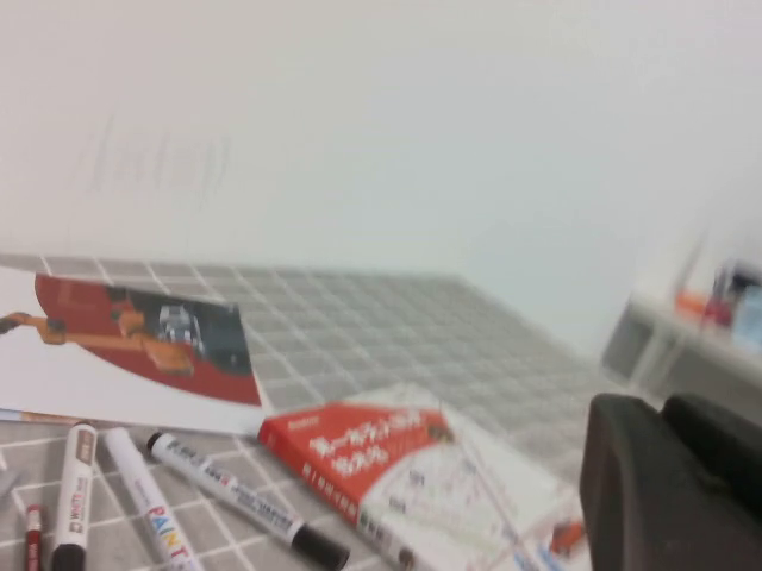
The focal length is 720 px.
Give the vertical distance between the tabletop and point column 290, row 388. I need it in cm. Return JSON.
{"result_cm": 0.0}
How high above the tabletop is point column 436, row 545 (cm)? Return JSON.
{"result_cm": 1.8}
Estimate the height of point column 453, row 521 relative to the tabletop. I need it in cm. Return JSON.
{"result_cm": 1.7}
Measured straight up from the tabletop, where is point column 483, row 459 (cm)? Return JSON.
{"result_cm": 1.7}
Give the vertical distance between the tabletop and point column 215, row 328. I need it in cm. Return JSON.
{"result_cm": 0.0}
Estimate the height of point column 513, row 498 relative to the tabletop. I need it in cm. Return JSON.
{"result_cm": 1.8}
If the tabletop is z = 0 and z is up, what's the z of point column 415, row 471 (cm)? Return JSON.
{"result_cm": 1.7}
